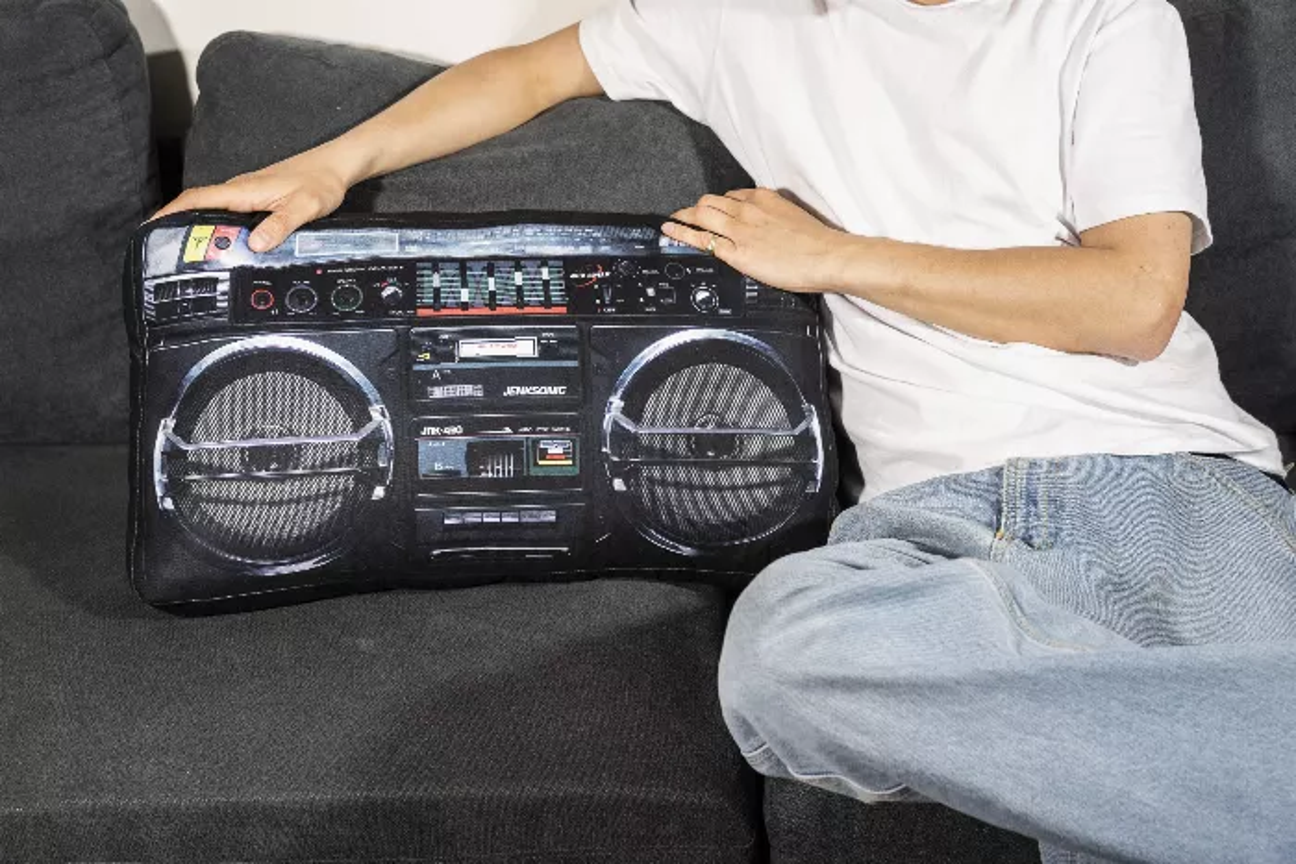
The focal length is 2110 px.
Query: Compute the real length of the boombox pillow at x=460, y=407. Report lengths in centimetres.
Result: About 57.1 centimetres.
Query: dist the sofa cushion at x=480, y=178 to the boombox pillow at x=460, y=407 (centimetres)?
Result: Looks like 26.6 centimetres.
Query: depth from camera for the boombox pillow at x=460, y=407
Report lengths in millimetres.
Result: The camera is 1724 millimetres from the boombox pillow at x=460, y=407.
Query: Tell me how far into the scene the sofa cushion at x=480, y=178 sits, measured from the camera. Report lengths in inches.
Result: The sofa cushion at x=480, y=178 sits about 74.4 inches away.
